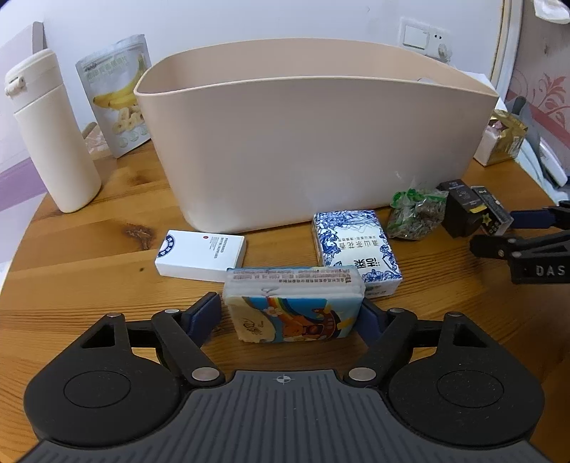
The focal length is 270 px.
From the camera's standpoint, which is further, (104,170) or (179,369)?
(104,170)

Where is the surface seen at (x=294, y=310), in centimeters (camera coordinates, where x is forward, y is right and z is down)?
(11.5, 0.4, 3.4)

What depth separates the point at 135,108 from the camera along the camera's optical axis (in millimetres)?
287

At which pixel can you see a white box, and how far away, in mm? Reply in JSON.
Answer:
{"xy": [201, 254], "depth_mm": 173}

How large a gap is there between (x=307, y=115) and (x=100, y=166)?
0.312 metres

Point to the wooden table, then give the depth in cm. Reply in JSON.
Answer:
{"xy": [89, 249], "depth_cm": 19.6}

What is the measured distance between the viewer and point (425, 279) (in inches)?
6.81

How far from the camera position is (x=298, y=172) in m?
0.158

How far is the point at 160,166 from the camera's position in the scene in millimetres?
277

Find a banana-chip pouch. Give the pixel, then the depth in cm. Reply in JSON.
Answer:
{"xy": [117, 96], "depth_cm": 25.9}

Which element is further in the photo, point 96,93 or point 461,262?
point 96,93

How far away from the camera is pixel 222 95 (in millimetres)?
109

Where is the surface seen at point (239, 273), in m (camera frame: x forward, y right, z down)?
(0.120, -0.021, 0.018)

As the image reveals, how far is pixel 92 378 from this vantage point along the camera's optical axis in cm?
4.8

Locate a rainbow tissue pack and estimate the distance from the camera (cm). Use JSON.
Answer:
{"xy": [295, 306], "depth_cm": 11.3}

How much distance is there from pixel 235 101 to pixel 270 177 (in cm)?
5.5

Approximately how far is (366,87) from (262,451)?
0.489ft

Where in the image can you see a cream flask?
(53,135)

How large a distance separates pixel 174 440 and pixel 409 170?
20.4 cm

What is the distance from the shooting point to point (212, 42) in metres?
0.407

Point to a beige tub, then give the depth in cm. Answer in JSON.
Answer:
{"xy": [313, 142], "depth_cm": 14.2}

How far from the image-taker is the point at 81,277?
175mm

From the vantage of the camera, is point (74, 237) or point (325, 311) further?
point (74, 237)
